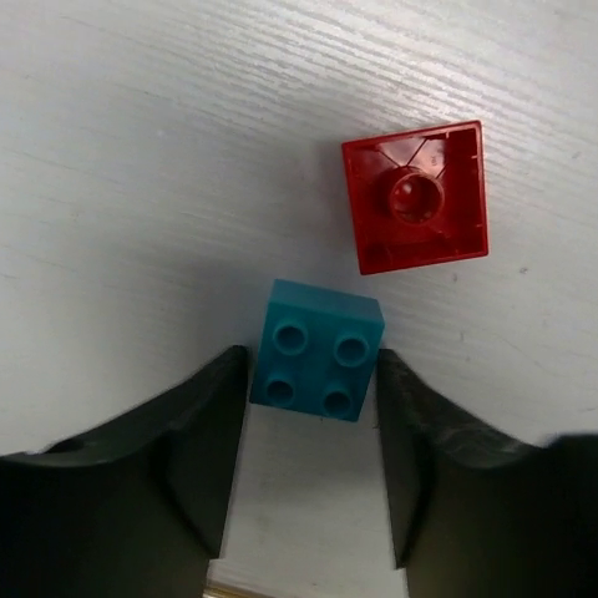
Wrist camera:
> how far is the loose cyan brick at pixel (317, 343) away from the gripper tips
Roughly 0.8 in.
